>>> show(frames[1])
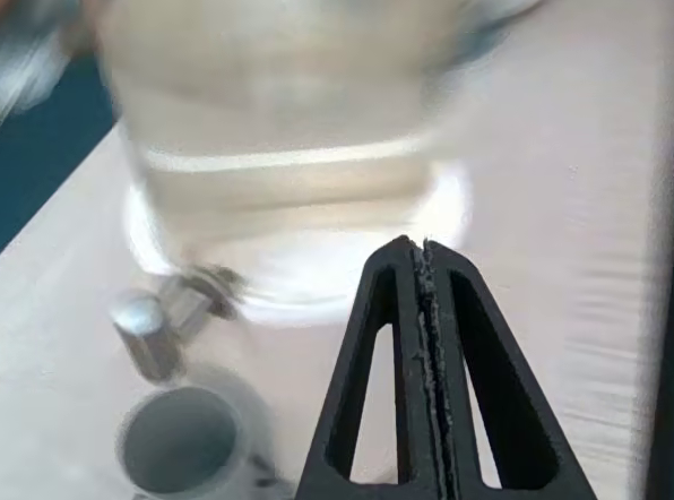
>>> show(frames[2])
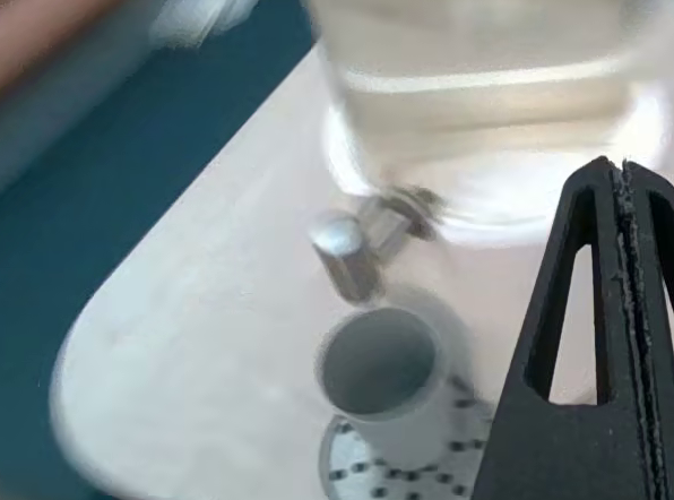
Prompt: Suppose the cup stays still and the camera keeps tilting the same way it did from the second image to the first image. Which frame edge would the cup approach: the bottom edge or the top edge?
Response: the bottom edge

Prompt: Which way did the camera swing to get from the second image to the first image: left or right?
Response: right

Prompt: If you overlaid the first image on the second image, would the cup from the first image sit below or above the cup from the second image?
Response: below

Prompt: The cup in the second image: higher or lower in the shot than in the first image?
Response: higher

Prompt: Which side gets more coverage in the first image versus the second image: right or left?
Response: right

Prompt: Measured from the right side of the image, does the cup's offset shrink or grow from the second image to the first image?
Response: grow

